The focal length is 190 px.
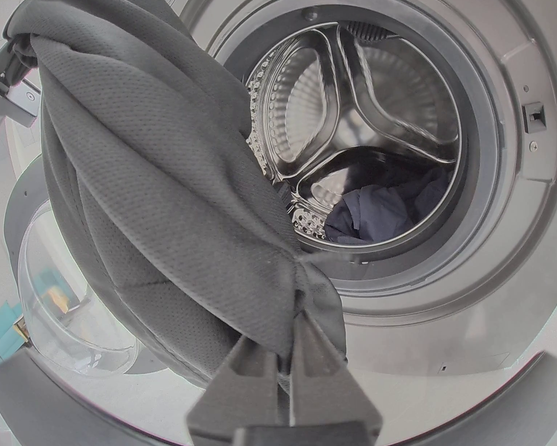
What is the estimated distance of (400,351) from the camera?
24.7 cm

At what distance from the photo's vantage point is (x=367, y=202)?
29.5 cm

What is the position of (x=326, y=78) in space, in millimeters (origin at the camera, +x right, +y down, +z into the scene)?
(105, -308, 327)

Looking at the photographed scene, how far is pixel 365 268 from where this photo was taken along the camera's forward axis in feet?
0.771

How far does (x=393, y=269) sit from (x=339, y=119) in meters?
0.316

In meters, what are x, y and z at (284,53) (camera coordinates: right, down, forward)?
(0.013, -0.387, 0.332)

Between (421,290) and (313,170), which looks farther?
(313,170)

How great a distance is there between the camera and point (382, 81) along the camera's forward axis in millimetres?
282

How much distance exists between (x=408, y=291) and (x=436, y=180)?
0.233 m

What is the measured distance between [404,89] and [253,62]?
1.025 feet

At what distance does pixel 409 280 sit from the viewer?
176 mm

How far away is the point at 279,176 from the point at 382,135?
30.1 centimetres

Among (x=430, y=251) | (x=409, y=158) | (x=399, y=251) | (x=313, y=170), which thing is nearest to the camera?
(x=430, y=251)

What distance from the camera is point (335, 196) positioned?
49.2 cm

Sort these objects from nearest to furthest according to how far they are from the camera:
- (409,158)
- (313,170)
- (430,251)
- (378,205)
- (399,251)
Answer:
(430,251) → (399,251) → (378,205) → (409,158) → (313,170)

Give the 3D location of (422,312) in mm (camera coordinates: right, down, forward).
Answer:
(176, 115, 188)

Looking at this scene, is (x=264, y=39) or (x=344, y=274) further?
(x=344, y=274)

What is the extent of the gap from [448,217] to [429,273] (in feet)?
0.200

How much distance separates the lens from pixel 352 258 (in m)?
0.262

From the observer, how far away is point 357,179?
1.430 ft

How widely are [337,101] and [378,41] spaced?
0.158 meters

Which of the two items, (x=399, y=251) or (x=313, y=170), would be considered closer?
(x=399, y=251)

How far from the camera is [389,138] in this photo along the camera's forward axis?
0.335 meters
